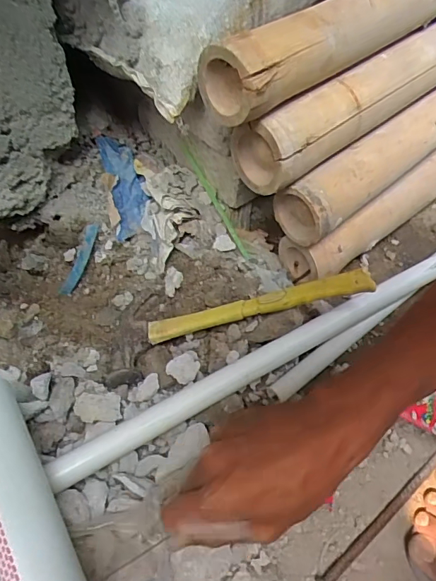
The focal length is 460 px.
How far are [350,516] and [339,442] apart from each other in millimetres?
173

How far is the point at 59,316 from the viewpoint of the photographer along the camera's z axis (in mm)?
525

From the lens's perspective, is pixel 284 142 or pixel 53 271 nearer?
pixel 284 142

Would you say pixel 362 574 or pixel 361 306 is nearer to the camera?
pixel 362 574

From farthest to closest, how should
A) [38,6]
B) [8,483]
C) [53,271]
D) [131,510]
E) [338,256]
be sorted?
1. [53,271]
2. [338,256]
3. [38,6]
4. [131,510]
5. [8,483]

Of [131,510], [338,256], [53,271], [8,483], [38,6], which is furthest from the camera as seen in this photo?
[53,271]

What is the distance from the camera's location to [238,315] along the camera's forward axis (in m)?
0.466

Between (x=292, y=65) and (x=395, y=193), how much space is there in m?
0.253

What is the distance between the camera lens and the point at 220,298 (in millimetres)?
502

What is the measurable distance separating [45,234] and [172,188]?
17.6 cm

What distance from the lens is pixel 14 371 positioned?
0.451 metres

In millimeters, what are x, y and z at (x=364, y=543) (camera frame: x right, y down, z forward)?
(129, 223, 399)

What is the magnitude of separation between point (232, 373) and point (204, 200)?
248mm

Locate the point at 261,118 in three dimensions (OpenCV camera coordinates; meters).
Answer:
(0.039, -0.155, 0.414)

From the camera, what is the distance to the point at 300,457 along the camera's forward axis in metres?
0.285

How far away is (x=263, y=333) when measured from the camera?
46.7 cm

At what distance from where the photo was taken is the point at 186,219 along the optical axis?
0.565 metres

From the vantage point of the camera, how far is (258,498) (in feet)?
0.916

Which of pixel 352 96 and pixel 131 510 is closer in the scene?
pixel 131 510

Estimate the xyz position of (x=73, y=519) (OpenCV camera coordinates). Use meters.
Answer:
(-0.115, 0.183, 0.364)

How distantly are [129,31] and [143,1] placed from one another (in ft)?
0.092

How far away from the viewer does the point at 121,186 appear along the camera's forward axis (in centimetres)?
58.0

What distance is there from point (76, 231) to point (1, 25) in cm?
23.3
